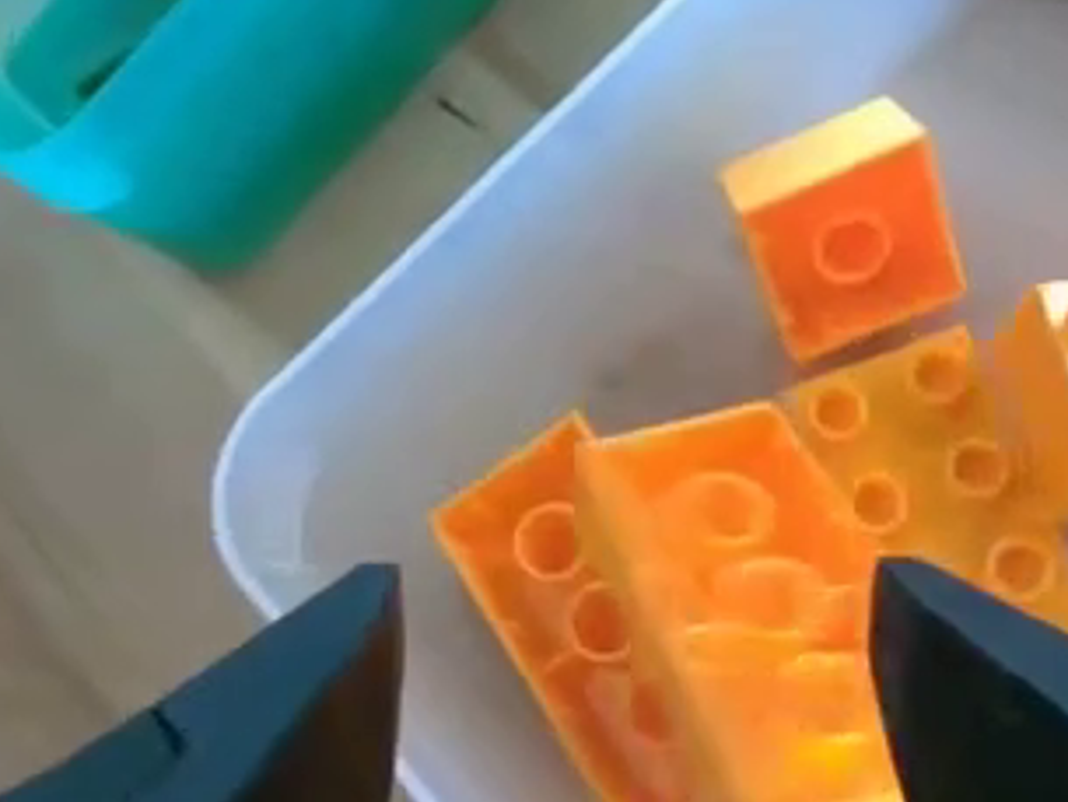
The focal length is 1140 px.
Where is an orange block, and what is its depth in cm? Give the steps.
Location: (835, 194)
Edge pixels: (811, 131), (889, 327)
Apparent size = sqrt((889 - 811)^2 + (327 - 131)^2) = 211 px
True size: about 3.6 cm
Depth = focal length * true size / apparent size = 1140 * 3.6 / 211 = 19.5 cm
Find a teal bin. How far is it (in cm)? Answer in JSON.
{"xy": [155, 36], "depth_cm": 19.1}
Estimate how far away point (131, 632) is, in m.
0.233
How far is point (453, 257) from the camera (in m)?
0.167
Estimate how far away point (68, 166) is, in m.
0.198
